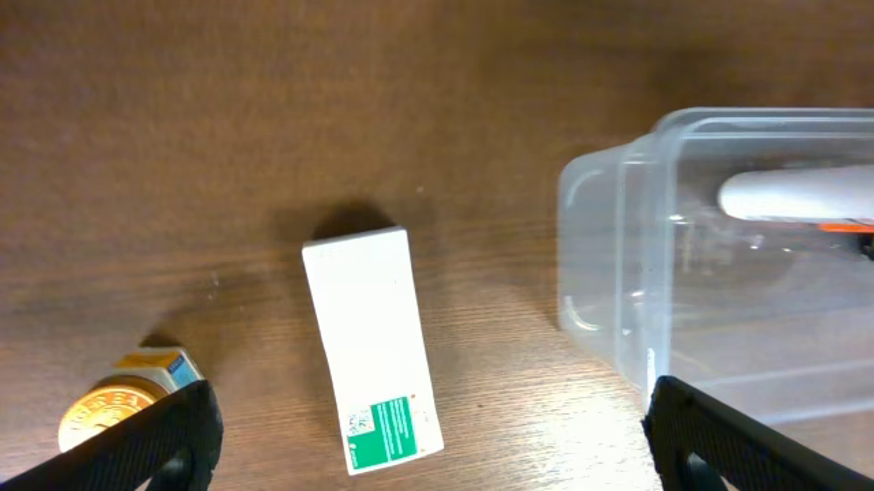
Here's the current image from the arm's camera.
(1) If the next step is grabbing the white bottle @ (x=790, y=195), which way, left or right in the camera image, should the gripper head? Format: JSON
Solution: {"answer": "right"}
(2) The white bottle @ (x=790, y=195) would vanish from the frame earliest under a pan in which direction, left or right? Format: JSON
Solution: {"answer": "left"}
